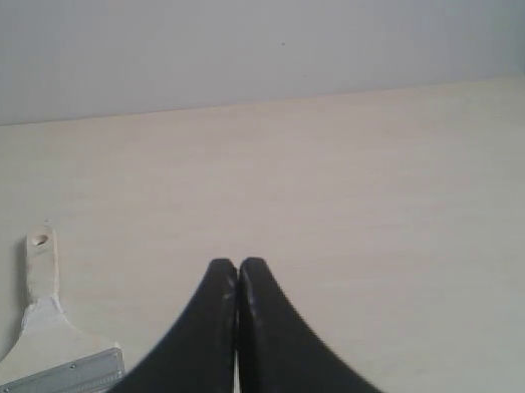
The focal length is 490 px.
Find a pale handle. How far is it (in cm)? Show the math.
Position in the image: (41, 241)
Endpoints: (26, 264), (57, 264)
Apparent size = 57 - 26 = 31 px
Physical size ≈ 2.7 cm
Depth = focal length * physical size / apparent size = 490 * 2.7 / 31 = 42.7 cm
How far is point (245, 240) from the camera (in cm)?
43.4
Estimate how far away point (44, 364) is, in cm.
33.0
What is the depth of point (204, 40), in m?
0.64
